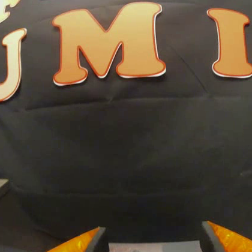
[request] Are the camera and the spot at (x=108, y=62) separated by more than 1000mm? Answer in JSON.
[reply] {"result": false}
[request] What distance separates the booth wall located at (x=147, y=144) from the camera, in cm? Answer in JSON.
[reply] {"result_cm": 67}
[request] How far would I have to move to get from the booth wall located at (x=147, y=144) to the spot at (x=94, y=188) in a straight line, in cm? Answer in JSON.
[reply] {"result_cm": 30}
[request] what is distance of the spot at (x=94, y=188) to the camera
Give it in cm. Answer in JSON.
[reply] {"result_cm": 72}
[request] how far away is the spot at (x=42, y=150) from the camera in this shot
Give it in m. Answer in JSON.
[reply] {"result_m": 0.71}
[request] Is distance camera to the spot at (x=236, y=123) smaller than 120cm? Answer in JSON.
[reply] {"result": true}
